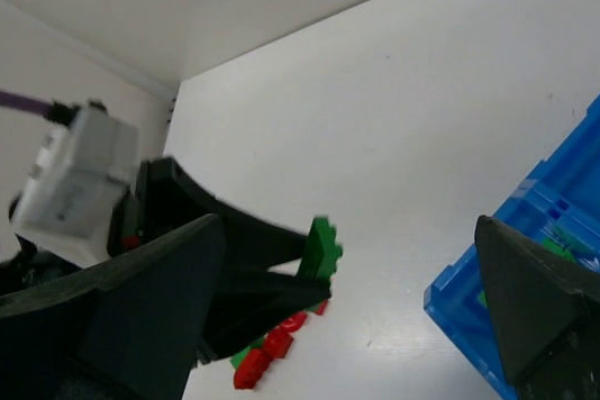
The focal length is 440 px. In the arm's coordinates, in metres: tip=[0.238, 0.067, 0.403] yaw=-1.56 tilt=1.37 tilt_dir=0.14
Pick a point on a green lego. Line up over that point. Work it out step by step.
Green lego: pixel (318, 263)
Spot straight below the gripper: (566, 335)
Gap right in the image ≈ -0.088 m
Gap up in the image ≈ 0.020 m
Image right, in the arm's axes = (cos(yaw), sin(yaw)) = (cos(-1.56), sin(-1.56)) = (0.011, -1.000)
Image up, in the arm's axes = (-sin(yaw), cos(yaw)) = (1.000, 0.011)
Move = gap right * image right + gap up * image up = -0.088 * (0.011, -1.000) + 0.020 * (1.000, 0.011) = (0.019, 0.088) m
New position = tip + move = (0.238, 0.067) + (0.019, 0.088) = (0.257, 0.155) m
Length of the move = sqrt(0.019^2 + 0.088^2) = 0.090 m
Lined up before the move (within 0.02 m)? 0.090 >= 0.02, so no
